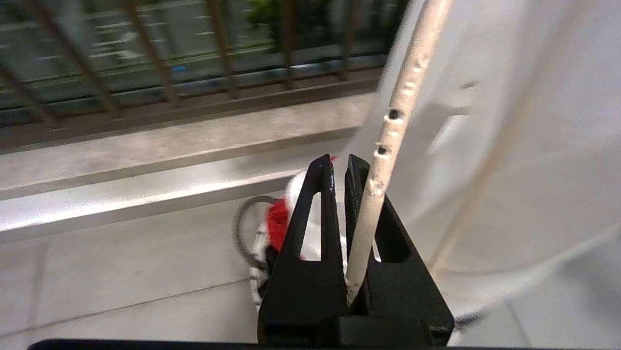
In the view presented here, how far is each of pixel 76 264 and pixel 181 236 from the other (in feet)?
0.964

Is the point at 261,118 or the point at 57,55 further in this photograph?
the point at 261,118

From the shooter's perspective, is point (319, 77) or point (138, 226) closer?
point (319, 77)

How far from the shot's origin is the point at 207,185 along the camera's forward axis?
905mm

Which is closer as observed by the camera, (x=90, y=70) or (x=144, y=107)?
(x=90, y=70)

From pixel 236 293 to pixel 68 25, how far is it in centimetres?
68.6

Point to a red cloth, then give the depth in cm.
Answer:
[277, 219], 59.5 cm

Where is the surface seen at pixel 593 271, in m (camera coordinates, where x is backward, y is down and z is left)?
(-0.868, 0.263, -0.771)

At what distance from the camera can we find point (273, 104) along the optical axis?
0.780 metres

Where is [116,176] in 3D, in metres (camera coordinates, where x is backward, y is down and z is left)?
(-0.732, 0.005, 0.445)

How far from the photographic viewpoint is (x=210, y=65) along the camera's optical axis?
2.272 ft

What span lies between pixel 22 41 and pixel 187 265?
1.993 feet

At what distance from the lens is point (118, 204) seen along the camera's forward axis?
0.882 metres

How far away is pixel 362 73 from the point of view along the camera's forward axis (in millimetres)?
782

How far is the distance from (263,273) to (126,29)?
19.67 inches

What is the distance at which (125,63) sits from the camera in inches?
24.94

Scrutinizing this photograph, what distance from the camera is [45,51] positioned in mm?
573

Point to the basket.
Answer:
(255, 244)

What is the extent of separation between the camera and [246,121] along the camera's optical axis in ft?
2.551
